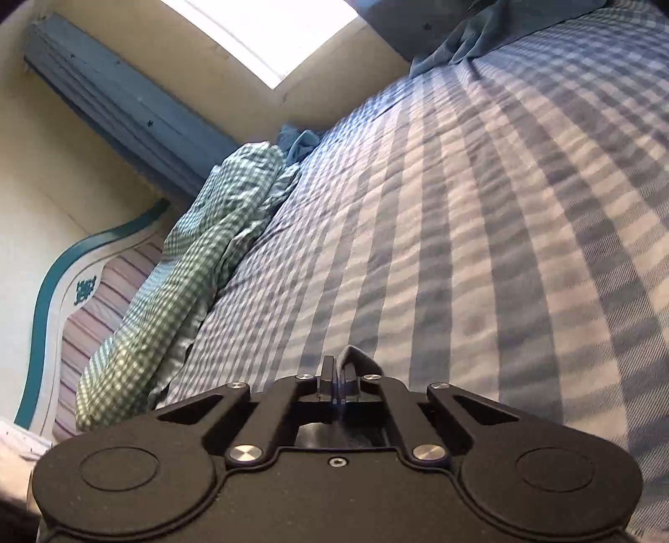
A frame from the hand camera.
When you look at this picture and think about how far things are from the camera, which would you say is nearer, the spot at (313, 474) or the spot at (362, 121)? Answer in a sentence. Comparing the spot at (313, 474) and the spot at (362, 121), the smaller distance from the camera belongs to the spot at (313, 474).
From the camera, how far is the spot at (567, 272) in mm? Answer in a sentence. From the viewpoint of this photo, the spot at (567, 272) is 148 millimeters away.
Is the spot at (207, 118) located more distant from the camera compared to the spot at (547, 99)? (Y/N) Y
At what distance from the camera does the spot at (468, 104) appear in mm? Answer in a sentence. From the look of it, the spot at (468, 104) is 381 millimeters from the camera.
